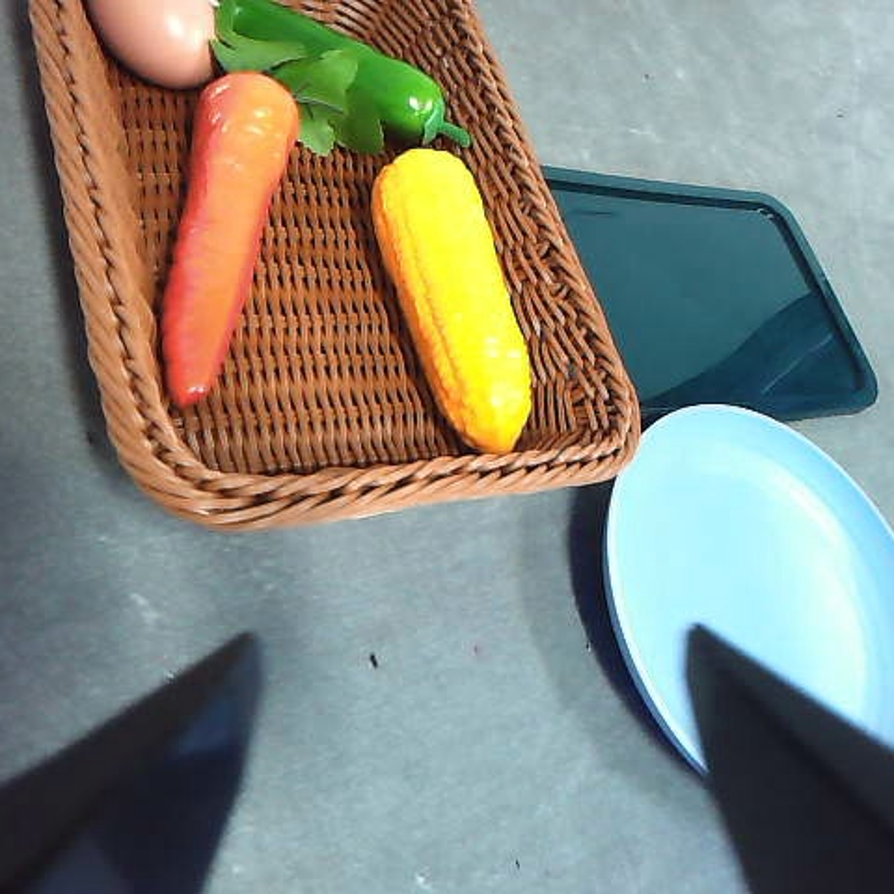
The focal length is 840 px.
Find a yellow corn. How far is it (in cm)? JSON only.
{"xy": [453, 297], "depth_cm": 33.2}
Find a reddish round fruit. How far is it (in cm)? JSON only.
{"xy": [155, 28], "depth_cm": 33.7}
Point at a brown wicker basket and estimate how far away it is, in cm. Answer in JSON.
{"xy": [110, 356], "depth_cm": 24.2}
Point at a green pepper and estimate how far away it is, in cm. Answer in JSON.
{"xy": [341, 77], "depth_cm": 36.9}
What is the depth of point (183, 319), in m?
0.293
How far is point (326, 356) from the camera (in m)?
0.342
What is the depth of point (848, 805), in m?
0.077
